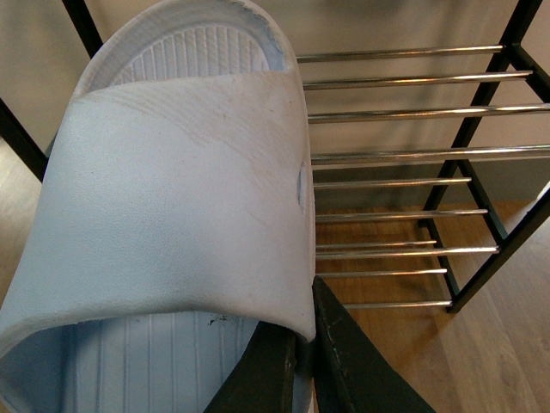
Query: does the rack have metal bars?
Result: yes, it has several shiny metal bars.
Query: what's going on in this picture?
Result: a pale blue slide slipper is held up by a dark gripper in front of a rack with shiny metal bars and a black frame, standing on a wood-look floor.
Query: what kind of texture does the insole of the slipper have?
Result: it has raised ridges running in lines along it.
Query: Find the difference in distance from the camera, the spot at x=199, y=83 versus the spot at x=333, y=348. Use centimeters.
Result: About 2.3 cm further away.
